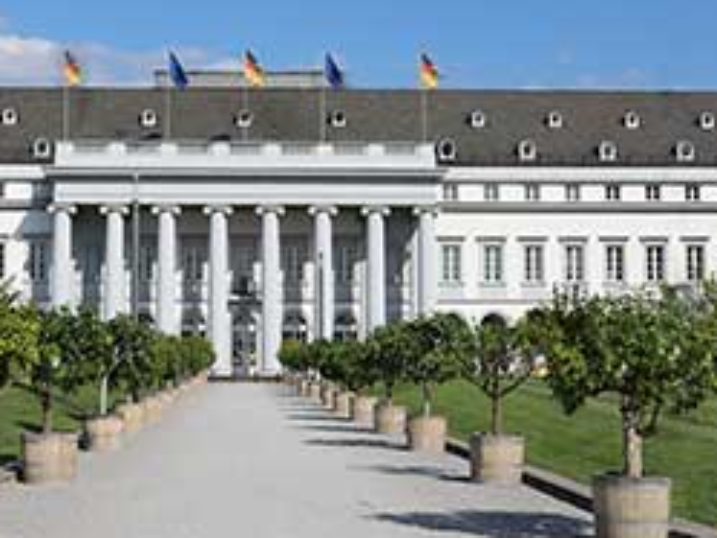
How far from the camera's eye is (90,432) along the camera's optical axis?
2839 cm

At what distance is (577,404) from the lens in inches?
674

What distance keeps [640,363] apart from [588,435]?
15.0 m

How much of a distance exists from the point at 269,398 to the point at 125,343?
24589 mm

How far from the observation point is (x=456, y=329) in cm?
3286

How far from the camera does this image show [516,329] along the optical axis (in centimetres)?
2627

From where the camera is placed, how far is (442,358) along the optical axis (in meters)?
32.6

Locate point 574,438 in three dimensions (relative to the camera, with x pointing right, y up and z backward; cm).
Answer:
(439, -348, -3012)

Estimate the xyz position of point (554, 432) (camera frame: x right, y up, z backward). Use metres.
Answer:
(4.20, -3.55, -31.77)

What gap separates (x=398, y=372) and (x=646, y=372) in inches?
787

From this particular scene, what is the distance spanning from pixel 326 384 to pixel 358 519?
121ft

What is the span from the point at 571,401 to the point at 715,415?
19.1m

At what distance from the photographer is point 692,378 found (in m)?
16.1

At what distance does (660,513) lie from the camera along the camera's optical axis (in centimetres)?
1480

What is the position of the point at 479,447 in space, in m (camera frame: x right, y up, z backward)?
(1.85, -2.76, -22.65)

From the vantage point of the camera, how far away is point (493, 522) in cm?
1749

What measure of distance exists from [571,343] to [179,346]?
3922cm

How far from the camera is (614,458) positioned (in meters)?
25.3

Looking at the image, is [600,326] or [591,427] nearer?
[600,326]
